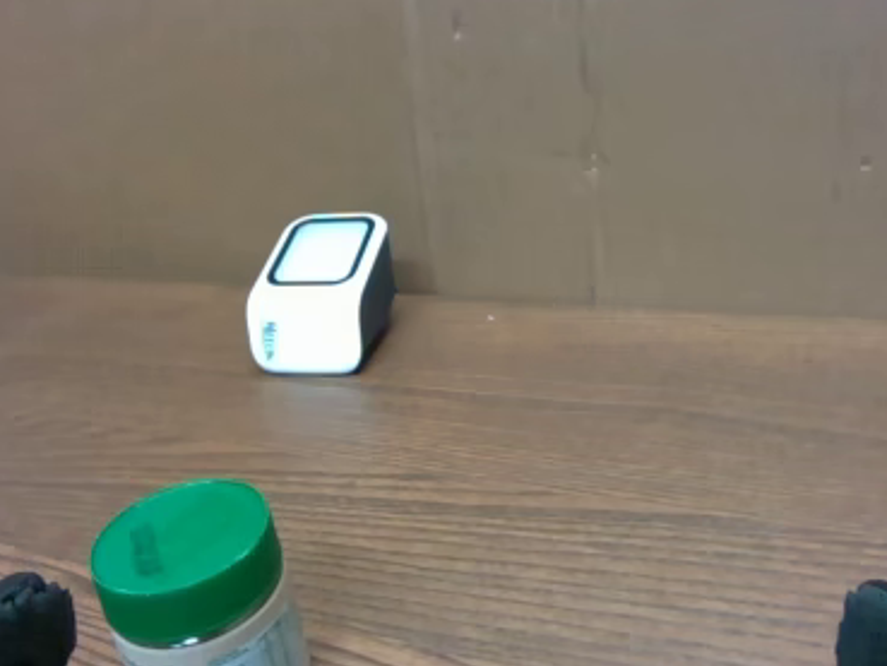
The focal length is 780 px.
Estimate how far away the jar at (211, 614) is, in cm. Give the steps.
Actual size ≈ 6.1 cm
Endpoints: (116, 646), (289, 589)
Size in the image = sqrt((289 - 116)^2 + (646 - 589)^2) = 182 px
Depth = focal length * actual size / size in the image = 780 * 6.1 / 182 = 26.1 cm
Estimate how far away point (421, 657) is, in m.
0.33
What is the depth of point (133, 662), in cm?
27.2
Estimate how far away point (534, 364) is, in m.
0.56
